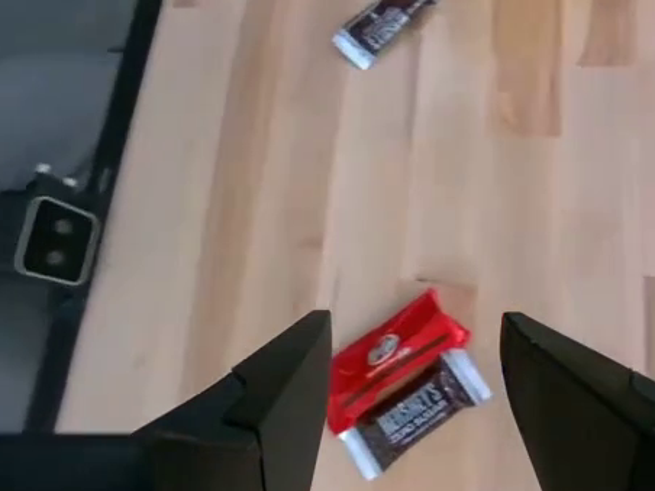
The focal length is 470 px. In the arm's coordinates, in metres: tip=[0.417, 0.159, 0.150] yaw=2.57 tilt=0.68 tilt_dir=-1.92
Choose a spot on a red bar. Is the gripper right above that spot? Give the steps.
Red bar: at (389, 352)
Where the gripper would land: (450, 375)
Offset right in the picture ≈ -0.030 m
Offset up in the picture ≈ 0.010 m
Picture right, in the arm's axes = (cos(yaw), sin(yaw)) = (cos(2.57), sin(2.57)) = (-0.841, 0.541)
Picture up, in the arm's axes = (-sin(yaw), cos(yaw)) = (-0.541, -0.841)
Move = offset right × picture right + offset up × picture up = -0.030 × (-0.841, 0.541) + 0.010 × (-0.541, -0.841) = (0.020, -0.025) m
Target = tip + move = (0.417, 0.159) + (0.020, -0.025) = (0.437, 0.134) m
Distance to move = √(0.020² + (-0.025)²) = 0.032 m
Lined up (within 0.02 m)? 0.032 ≥ 0.02, so no
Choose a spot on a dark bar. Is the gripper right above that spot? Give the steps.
Dark bar: at (413, 414)
Where the gripper would land: (450, 375)
Offset right in the picture ≈ -0.019 m
Offset up in the picture ≈ -0.020 m
Picture right, in the arm's axes = (cos(yaw), sin(yaw)) = (cos(2.57), sin(2.57)) = (-0.841, 0.541)
Picture up, in the arm's axes = (-sin(yaw), cos(yaw)) = (-0.541, -0.841)
Move = offset right × picture right + offset up × picture up = -0.019 × (-0.841, 0.541) + (-0.020) × (-0.541, -0.841) = (0.027, 0.007) m
Target = tip + move = (0.417, 0.159) + (0.027, 0.007) = (0.444, 0.166) m
Distance to move = √(0.027² + 0.007²) = 0.028 m
Lined up (within 0.02 m)? 0.028 ≥ 0.02, so no
